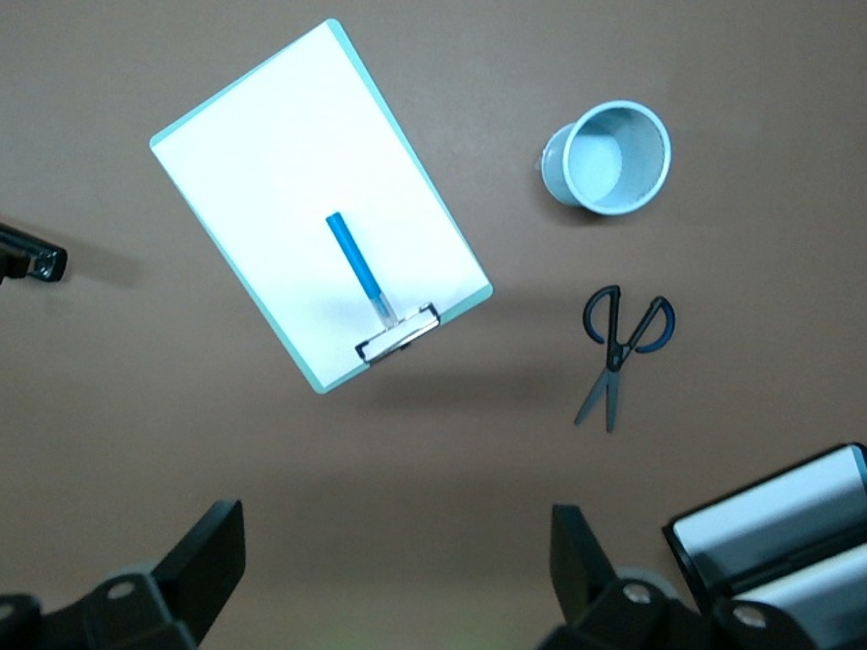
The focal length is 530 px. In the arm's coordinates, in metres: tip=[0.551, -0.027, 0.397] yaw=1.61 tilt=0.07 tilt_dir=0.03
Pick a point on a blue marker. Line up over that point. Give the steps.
Blue marker: pixel (335, 222)
Going straight down, the gripper lands at: (422, 314)
Offset right in the picture ~ -0.084 m
Offset up in the picture ~ 0.095 m
Picture right, in the arm's axes = (cos(yaw), sin(yaw)) = (cos(1.61), sin(1.61)) = (-0.039, 0.999)
Picture up, in the arm's axes = (-sin(yaw), cos(yaw)) = (-0.999, -0.039)
Move = offset right * picture right + offset up * picture up = -0.084 * (-0.039, 0.999) + 0.095 * (-0.999, -0.039) = (-0.092, -0.088) m
Goal = tip + move = (0.551, -0.027) + (-0.092, -0.088) = (0.459, -0.115) m
Length of the move = sqrt((-0.092)**2 + (-0.088)**2) = 0.127 m
Lined up to begin with (within 0.02 m)? 0.127 >= 0.02, so no
